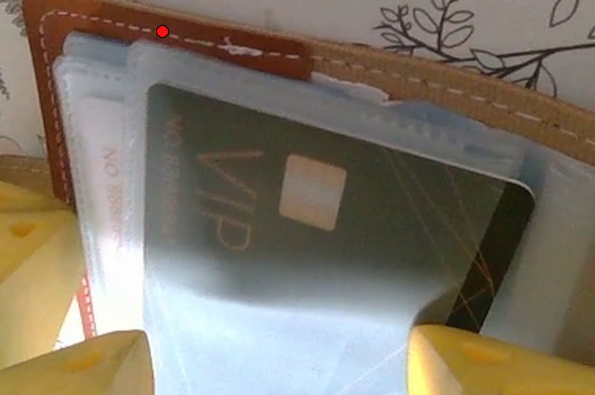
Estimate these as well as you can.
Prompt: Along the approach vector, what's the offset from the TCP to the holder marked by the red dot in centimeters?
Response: 2.9 centimeters

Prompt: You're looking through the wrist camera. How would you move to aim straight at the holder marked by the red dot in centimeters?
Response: left by 2.0 centimeters, up by 4.2 centimeters

